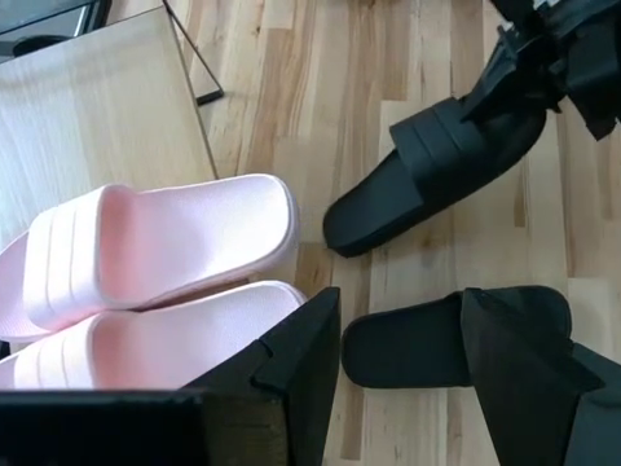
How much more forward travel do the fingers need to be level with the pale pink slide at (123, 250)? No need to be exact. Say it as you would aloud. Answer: twenty centimetres
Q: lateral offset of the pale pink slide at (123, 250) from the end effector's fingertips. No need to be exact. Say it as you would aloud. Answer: left: twenty centimetres
